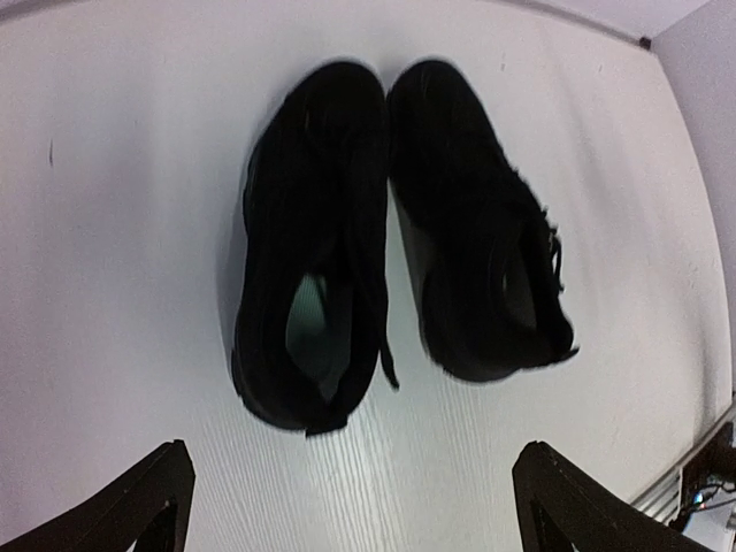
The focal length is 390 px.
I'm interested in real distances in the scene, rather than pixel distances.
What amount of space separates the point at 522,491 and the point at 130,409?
269 mm

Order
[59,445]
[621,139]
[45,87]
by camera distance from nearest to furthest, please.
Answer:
[59,445]
[45,87]
[621,139]

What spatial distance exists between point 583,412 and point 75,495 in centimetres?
49.5

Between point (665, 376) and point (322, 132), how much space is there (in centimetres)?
53.7

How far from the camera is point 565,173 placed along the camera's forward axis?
1.271 ft

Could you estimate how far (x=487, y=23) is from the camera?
387mm

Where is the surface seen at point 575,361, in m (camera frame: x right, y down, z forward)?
(0.229, 0.098, 0.363)

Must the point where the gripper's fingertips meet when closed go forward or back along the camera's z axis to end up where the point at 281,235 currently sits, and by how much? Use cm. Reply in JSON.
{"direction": "forward", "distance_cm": 12.8}

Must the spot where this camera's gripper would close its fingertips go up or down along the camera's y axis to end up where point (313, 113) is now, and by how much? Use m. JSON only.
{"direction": "up", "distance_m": 0.155}

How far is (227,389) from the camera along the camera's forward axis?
269 mm

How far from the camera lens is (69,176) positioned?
0.249 metres

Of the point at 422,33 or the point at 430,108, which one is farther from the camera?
the point at 422,33

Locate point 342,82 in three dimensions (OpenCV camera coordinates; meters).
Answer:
(-0.011, -0.131, 0.254)

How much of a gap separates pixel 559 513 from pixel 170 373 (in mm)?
264

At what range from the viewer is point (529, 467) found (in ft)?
0.291

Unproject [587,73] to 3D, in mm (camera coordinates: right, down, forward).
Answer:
(315, -270, 431)

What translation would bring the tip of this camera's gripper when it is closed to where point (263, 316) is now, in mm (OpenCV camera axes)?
(-52, -26, 116)

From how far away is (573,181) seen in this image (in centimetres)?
39.1

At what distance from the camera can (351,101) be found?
0.823 ft

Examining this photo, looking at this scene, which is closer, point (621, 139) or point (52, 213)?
point (52, 213)

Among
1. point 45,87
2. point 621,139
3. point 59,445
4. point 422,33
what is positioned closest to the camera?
point 59,445

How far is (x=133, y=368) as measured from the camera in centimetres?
25.1

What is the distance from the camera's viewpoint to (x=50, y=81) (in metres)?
0.248

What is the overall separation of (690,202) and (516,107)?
39.4 centimetres

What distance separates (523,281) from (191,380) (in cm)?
25.0

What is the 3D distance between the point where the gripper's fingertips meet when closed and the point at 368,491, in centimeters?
23.5
